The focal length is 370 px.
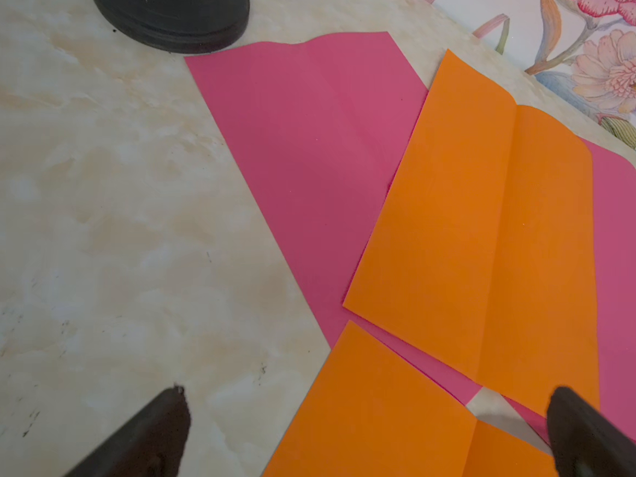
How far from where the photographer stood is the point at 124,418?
0.194m

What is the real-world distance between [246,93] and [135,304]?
158 millimetres

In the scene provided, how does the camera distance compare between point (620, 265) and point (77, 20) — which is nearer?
point (77, 20)

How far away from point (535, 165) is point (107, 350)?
0.372 m

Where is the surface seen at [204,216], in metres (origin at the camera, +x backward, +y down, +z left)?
(-0.239, -0.014, 0.068)

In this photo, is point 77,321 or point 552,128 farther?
point 552,128

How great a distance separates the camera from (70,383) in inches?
7.64

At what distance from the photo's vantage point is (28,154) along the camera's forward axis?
227 mm

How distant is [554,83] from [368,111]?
28.4 centimetres

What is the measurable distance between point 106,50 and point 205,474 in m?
0.254

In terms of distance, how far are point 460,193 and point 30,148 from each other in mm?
294

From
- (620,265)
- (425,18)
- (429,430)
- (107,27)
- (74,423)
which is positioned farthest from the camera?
(425,18)

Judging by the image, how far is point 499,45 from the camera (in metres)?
0.410

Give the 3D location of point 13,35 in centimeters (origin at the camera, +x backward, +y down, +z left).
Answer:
(-25.2, -12.2, 19.1)

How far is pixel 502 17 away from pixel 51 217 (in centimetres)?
45.6

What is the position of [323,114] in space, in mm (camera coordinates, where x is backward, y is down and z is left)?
(-295, -96, -6)

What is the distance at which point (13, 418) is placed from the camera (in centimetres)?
18.5

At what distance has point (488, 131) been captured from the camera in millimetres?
343

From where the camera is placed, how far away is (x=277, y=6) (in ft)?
1.083

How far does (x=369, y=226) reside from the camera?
26.8cm

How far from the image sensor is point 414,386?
0.750 feet

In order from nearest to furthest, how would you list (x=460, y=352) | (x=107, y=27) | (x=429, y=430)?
(x=429, y=430), (x=460, y=352), (x=107, y=27)

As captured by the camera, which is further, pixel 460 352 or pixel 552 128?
pixel 552 128
